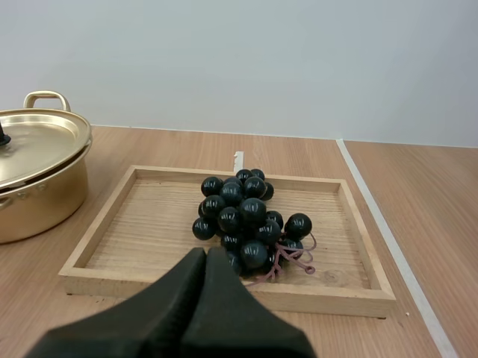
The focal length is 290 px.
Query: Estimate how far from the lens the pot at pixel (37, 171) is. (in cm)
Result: Looks like 24.3cm.
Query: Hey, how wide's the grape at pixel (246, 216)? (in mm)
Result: Approximately 20mm.
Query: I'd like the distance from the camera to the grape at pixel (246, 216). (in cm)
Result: I'd say 22.6cm.
